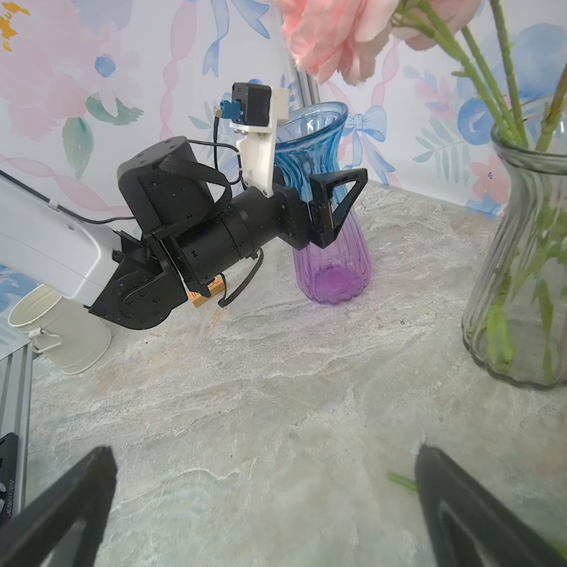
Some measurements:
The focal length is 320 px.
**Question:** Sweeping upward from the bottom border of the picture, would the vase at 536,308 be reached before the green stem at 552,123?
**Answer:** Yes

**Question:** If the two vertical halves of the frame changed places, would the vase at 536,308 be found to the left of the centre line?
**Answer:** Yes

